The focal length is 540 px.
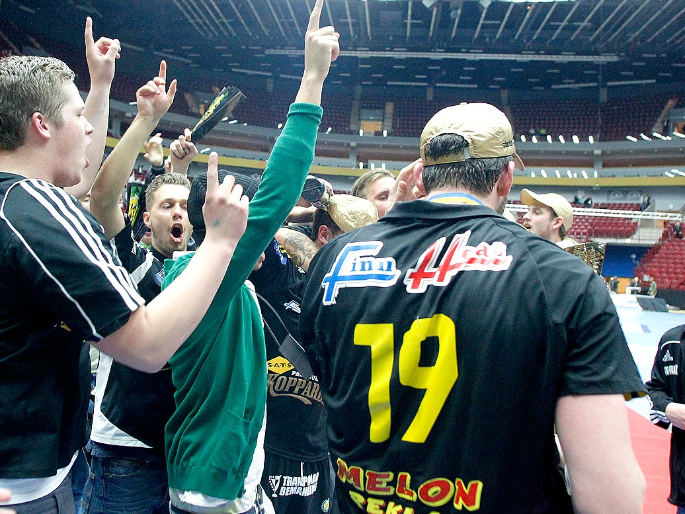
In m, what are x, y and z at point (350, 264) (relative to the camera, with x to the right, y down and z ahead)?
(0.02, 0.02, 1.49)

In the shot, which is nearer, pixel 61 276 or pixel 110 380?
pixel 61 276

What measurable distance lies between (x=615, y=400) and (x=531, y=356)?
0.17 meters

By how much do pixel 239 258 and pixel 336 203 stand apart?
1130 millimetres

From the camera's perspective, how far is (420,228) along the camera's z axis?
1441 mm

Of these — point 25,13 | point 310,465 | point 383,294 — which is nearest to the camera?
point 383,294

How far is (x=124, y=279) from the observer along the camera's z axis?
119cm

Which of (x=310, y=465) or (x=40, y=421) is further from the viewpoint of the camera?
(x=310, y=465)

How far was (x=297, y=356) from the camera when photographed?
1963 mm

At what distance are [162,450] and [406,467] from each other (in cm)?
112

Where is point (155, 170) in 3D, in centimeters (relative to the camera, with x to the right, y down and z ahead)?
(-103, -47, 287)

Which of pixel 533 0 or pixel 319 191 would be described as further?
pixel 533 0

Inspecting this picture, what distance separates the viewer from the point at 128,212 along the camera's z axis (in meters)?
2.85

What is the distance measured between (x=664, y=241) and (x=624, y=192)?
15.6 ft

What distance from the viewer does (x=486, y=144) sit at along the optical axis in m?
1.46

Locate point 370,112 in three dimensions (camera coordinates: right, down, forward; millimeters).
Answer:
(1577, -8484, 32368)

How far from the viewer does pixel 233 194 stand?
4.18ft

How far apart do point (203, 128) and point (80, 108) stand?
0.86m

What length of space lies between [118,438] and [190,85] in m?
30.3

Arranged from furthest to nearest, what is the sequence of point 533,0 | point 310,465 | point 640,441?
point 533,0
point 640,441
point 310,465

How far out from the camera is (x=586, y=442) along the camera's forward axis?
1.19 meters

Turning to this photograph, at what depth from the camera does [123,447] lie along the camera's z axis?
1.99 meters

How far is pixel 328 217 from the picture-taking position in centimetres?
258
